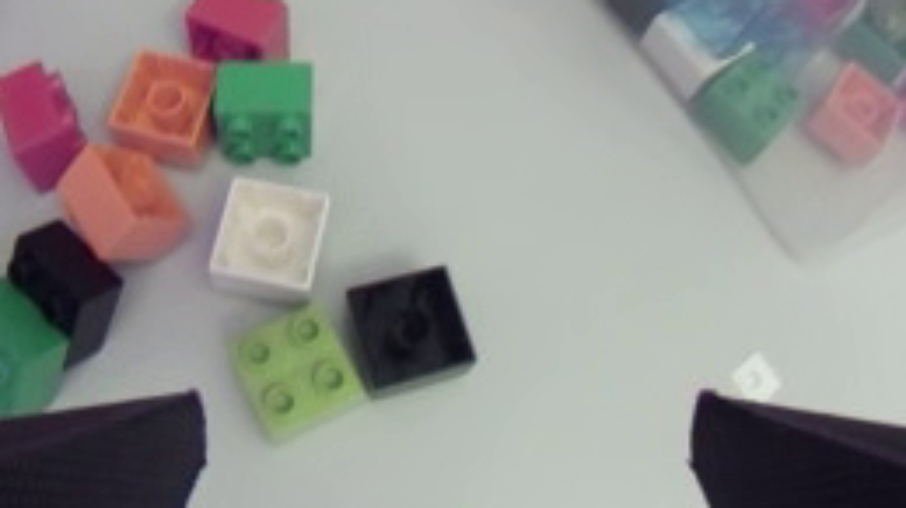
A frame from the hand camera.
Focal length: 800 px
Direction in the image for moving the green brick at pixel (292,359) to the magenta brick at pixel (43,131)? Answer up or down.
Up.
Which way, left or right, should the green brick at pixel (292,359) be dragged across the image to reach the magenta brick at pixel (43,131)?
Left.
For grasp planning: is the width of the green brick at pixel (292,359) more than 2 cm? Return a boolean.
True
